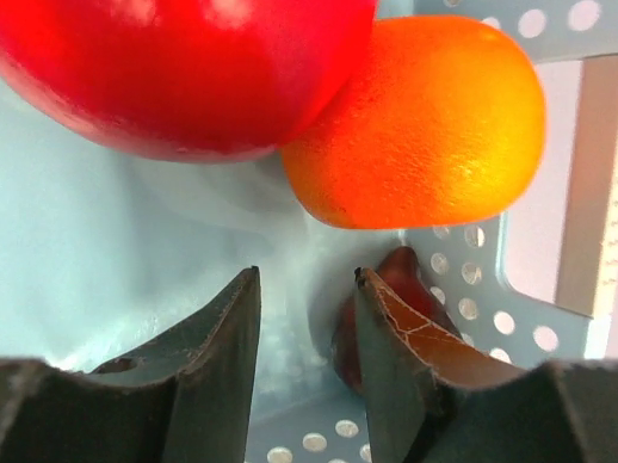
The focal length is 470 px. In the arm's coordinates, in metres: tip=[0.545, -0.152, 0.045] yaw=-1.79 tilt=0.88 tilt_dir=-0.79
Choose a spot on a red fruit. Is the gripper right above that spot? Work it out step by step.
Red fruit: pixel (184, 47)
Where the gripper would land: (267, 255)
Offset right in the image ≈ -0.050 m
Offset up in the image ≈ 0.059 m
Image right, in the arm's axes = (cos(yaw), sin(yaw)) = (cos(-1.79), sin(-1.79)) = (-0.217, -0.976)
Image up, in the arm's axes = (-sin(yaw), cos(yaw)) = (0.976, -0.217)
Move = offset right · image right + offset up · image up = -0.050 · (-0.217, -0.976) + 0.059 · (0.976, -0.217) = (0.068, 0.036) m
Goal = tip + move = (0.545, -0.152) + (0.068, 0.036) = (0.613, -0.116) m
Distance to move = √(0.068² + 0.036²) = 0.077 m
Lined up (within 0.02 m)? 0.077 ≥ 0.02, so no
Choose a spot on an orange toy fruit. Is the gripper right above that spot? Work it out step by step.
Orange toy fruit: pixel (430, 139)
Where the gripper would land: (267, 255)
Offset right in the image ≈ 0.012 m
Offset up in the image ≈ 0.044 m
Image right, in the arm's axes = (cos(yaw), sin(yaw)) = (cos(-1.79), sin(-1.79)) = (-0.217, -0.976)
Image up, in the arm's axes = (-sin(yaw), cos(yaw)) = (0.976, -0.217)
Move = offset right · image right + offset up · image up = 0.012 · (-0.217, -0.976) + 0.044 · (0.976, -0.217) = (0.040, -0.021) m
Goal = tip + move = (0.545, -0.152) + (0.040, -0.021) = (0.585, -0.173) m
Distance to move = √(0.040² + (-0.021)²) = 0.045 m
Lined up (within 0.02 m)? 0.045 ≥ 0.02, so no
